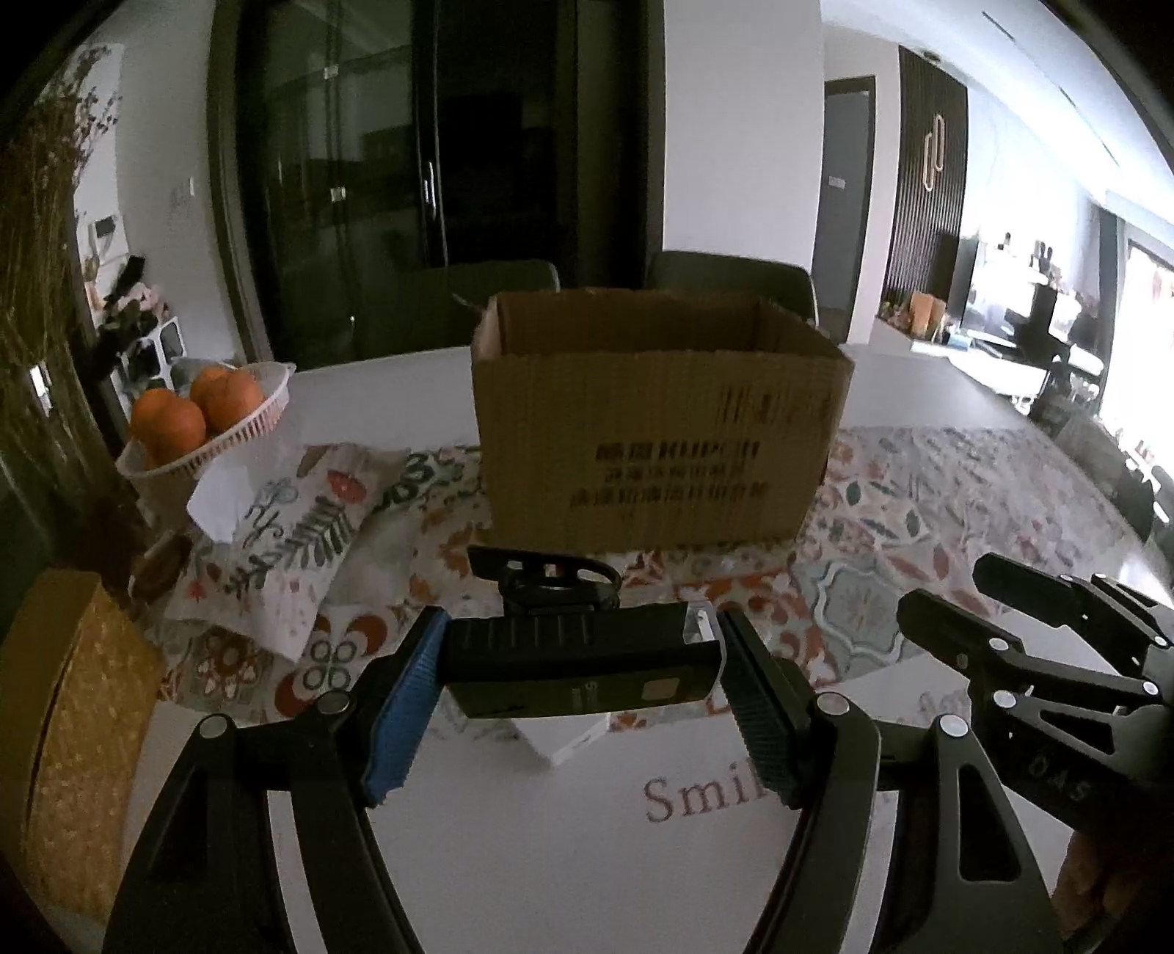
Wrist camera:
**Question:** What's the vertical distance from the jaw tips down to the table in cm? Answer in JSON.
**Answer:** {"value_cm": 12.9}

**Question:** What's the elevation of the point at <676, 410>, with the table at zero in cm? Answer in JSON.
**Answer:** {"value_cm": 11.7}

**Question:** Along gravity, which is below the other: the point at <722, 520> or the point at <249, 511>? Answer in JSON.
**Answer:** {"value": "point at <722, 520>"}

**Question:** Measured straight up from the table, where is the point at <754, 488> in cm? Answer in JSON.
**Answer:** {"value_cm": 5.5}

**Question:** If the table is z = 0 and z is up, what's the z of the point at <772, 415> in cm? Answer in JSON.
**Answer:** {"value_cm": 11.3}

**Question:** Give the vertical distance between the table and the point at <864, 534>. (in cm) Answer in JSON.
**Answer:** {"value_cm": 0.0}

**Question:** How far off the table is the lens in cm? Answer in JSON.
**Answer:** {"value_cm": 24.0}

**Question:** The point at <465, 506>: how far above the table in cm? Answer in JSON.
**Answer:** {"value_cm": 0.0}

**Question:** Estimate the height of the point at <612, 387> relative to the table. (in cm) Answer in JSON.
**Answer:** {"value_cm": 13.2}

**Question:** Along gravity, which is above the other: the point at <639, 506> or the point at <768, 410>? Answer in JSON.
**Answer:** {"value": "point at <768, 410>"}

